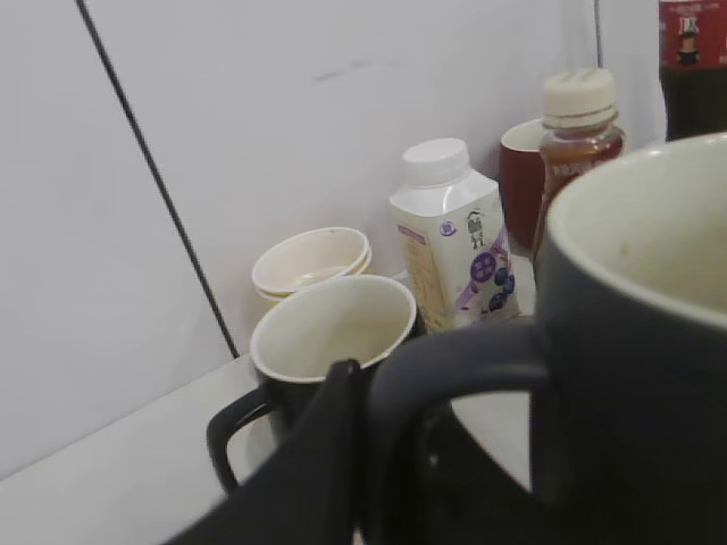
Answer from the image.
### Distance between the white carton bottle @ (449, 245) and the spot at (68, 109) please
22.9cm

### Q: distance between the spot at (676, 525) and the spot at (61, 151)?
Around 33.7cm, point to point.

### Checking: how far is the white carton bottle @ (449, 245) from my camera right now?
Its depth is about 33.3cm.

